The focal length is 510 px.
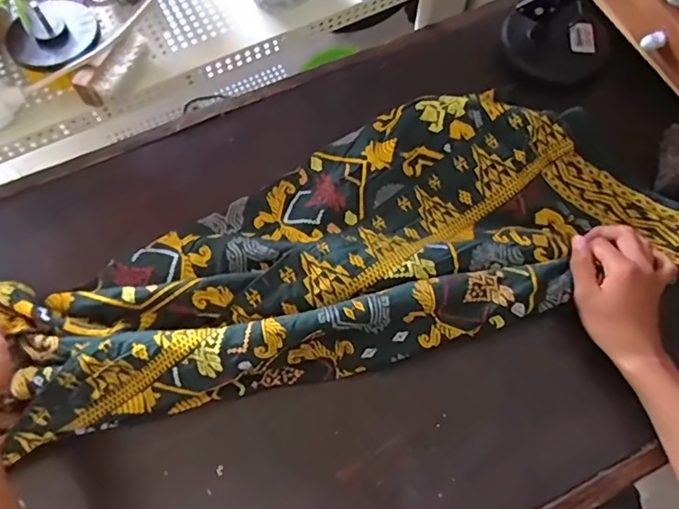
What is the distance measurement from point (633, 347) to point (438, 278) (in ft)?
0.659

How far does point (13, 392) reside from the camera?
495 mm

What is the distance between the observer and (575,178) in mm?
599

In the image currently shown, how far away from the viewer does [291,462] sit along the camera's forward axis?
1.668ft

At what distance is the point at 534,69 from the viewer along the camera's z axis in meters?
0.676

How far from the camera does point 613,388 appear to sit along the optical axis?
0.523 m

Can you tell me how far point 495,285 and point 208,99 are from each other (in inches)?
26.75

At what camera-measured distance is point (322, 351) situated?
0.535 metres

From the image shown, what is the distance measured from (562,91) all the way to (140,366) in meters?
0.600

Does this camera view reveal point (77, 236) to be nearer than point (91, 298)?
No

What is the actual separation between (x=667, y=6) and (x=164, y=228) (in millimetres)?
654

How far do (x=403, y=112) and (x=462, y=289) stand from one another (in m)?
0.228

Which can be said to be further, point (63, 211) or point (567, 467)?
point (63, 211)

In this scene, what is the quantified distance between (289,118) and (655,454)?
555 mm

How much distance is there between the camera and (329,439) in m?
0.516

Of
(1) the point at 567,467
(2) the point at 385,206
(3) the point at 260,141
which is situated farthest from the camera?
(3) the point at 260,141

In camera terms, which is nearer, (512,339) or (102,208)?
(512,339)

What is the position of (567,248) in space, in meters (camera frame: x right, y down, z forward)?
(0.251, -0.007, 0.563)

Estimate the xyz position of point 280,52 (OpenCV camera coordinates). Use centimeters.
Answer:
(-12.1, -41.5, 105.7)

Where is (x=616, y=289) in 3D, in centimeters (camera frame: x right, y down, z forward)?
(28.1, 3.6, 51.9)

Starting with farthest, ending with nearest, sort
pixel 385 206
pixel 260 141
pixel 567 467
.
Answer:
1. pixel 260 141
2. pixel 385 206
3. pixel 567 467

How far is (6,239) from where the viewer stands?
0.593 meters

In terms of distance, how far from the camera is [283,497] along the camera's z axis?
497 mm
